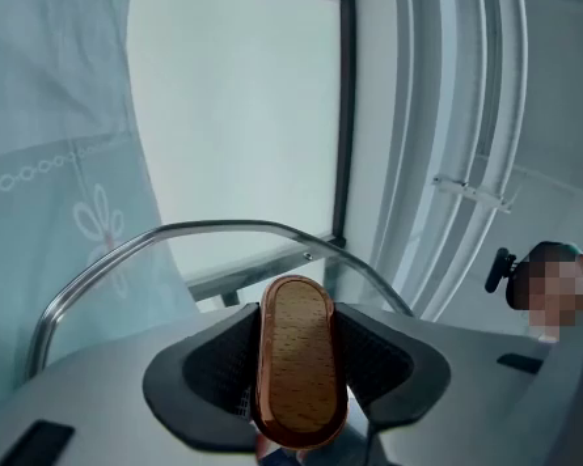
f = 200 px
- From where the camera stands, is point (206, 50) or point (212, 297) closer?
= point (206, 50)
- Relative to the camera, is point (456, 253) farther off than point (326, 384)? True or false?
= true
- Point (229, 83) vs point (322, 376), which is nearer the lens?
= point (322, 376)
